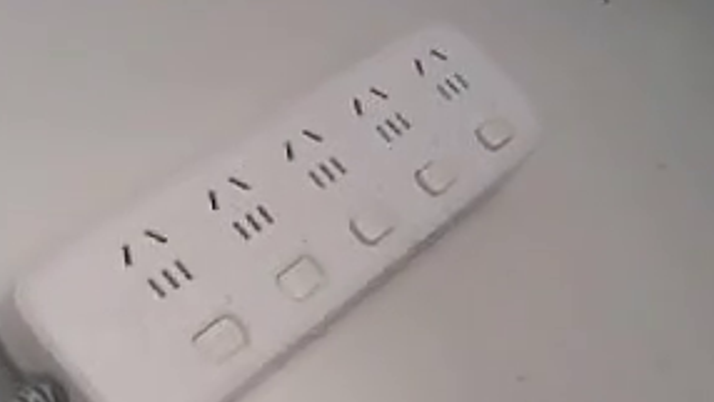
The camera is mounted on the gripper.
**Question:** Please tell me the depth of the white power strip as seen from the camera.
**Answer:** roughly 42.7 cm

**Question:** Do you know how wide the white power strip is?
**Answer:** roughly 7.1 cm

